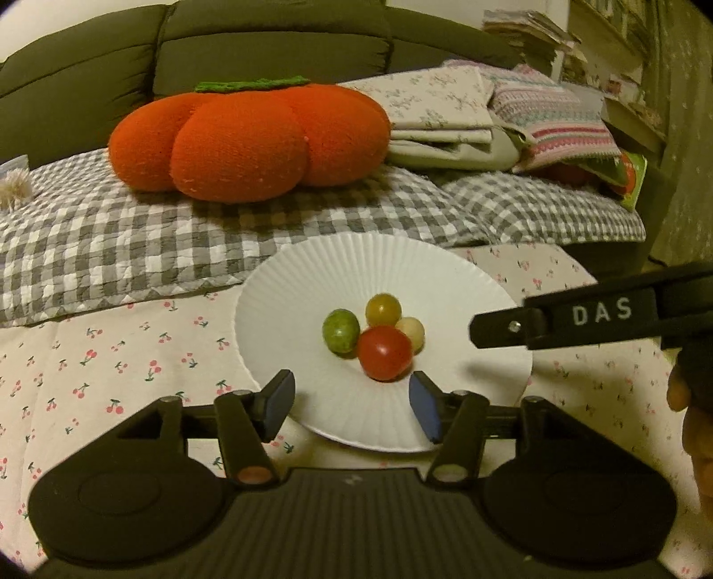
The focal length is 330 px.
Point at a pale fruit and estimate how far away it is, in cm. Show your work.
Position in the image: (411, 332)
Edge pixels: (403, 316), (423, 347)
Size in pixels = √((423 - 403)² + (347 - 316)²) = 37 px
Physical size ≈ 2.7 cm
Depth = focal length × physical size / size in pixels = 330 × 2.7 / 37 = 24.1 cm
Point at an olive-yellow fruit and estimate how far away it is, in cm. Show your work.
Position in the image: (383, 308)
Edge pixels: (365, 310), (401, 309)
Size in pixels = √((401 - 365)² + (310 - 309)²) = 36 px
Physical size ≈ 2.8 cm
Depth = focal length × physical size / size in pixels = 330 × 2.8 / 36 = 25.7 cm
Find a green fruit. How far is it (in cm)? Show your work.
Position in the image: (341, 330)
Edge pixels: (335, 354), (346, 309)
Size in pixels = √((346 - 335)² + (354 - 309)²) = 46 px
Physical size ≈ 3.2 cm
Depth = focal length × physical size / size in pixels = 330 × 3.2 / 46 = 23.0 cm
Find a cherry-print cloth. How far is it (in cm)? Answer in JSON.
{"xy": [111, 355], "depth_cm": 21.2}
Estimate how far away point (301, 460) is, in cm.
17.4
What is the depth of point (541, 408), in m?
0.08
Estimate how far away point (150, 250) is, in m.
0.26
